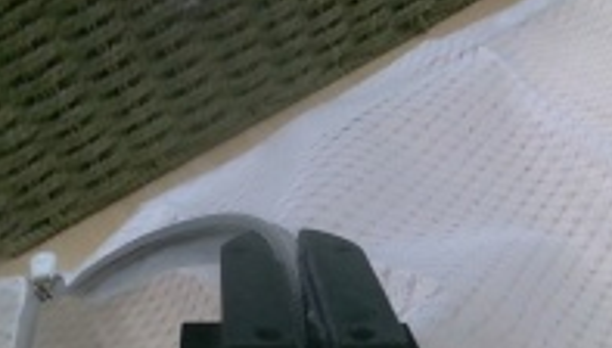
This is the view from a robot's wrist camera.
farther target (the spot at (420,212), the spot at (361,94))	spot at (361,94)
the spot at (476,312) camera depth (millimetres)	228
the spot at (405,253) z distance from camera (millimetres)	253
